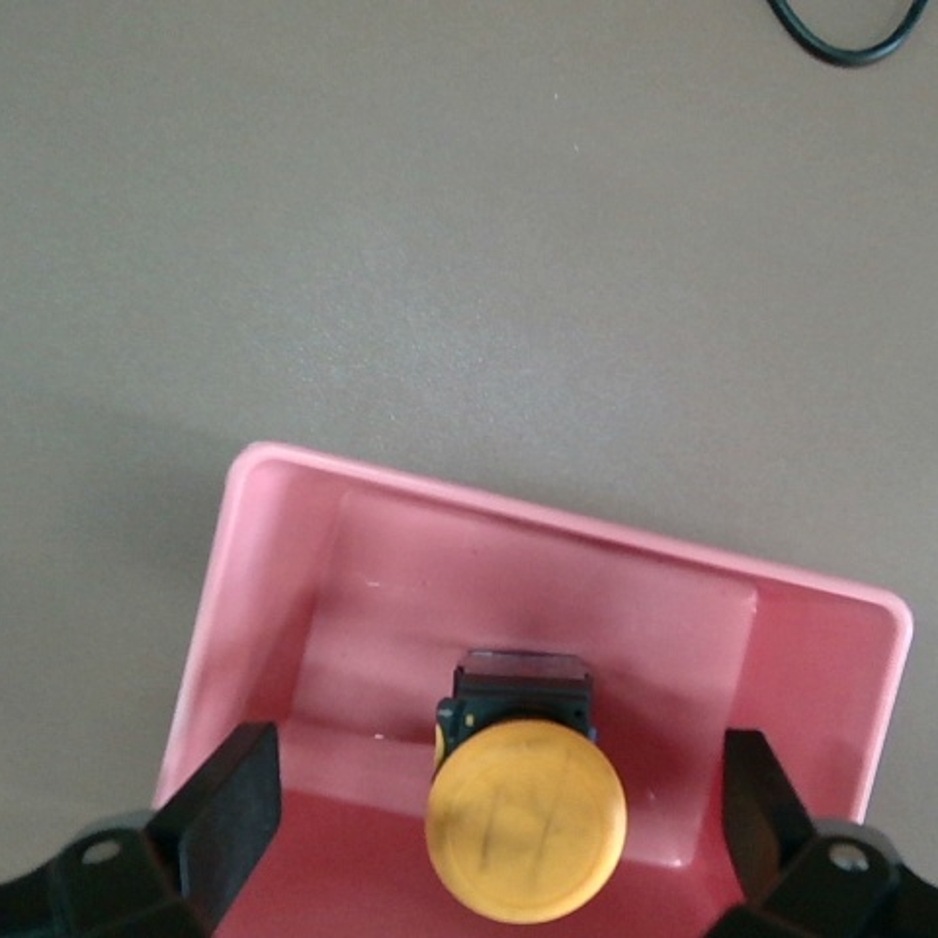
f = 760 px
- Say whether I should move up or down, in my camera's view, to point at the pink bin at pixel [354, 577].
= up
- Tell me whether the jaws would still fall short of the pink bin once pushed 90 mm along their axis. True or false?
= False
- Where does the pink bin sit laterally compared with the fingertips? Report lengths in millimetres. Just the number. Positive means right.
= -48
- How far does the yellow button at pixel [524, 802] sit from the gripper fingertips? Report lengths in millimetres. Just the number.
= 24
